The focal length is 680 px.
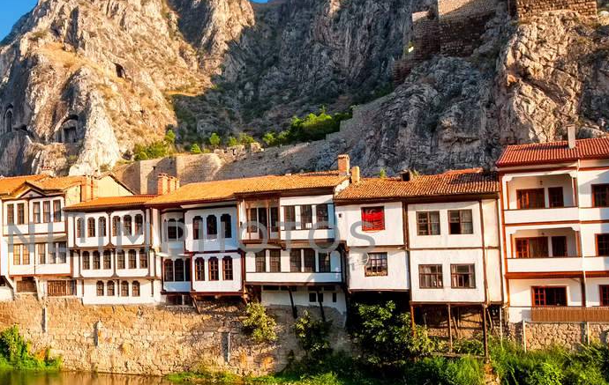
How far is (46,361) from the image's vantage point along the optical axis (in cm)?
4078

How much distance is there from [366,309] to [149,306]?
13.7 m

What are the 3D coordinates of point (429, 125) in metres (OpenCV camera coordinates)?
(10.36, -5.71, 63.18)

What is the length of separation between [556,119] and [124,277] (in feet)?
117

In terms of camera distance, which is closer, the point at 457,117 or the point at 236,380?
the point at 236,380

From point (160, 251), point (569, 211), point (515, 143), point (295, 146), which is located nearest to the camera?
point (569, 211)

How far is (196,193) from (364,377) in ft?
49.4

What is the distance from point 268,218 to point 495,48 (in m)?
36.1

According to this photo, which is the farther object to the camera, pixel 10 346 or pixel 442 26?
pixel 442 26

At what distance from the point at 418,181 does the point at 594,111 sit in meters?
25.7

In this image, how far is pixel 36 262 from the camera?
43052 millimetres

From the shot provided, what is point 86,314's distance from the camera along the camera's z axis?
41120 millimetres

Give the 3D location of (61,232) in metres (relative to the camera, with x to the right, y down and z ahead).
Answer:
(-16.18, 2.62, 42.95)

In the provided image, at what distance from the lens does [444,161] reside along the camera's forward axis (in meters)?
60.2

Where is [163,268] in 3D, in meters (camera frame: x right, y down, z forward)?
(-8.67, 4.67, 40.57)

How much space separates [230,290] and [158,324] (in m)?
5.45

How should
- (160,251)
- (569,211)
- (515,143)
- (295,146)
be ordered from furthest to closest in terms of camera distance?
(295,146)
(515,143)
(160,251)
(569,211)

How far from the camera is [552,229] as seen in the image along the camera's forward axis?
3416 cm

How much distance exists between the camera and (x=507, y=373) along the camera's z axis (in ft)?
108

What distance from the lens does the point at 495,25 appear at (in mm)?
69274

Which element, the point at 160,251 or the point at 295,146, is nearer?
the point at 160,251

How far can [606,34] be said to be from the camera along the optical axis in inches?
2359

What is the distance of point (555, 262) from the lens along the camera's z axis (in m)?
34.0
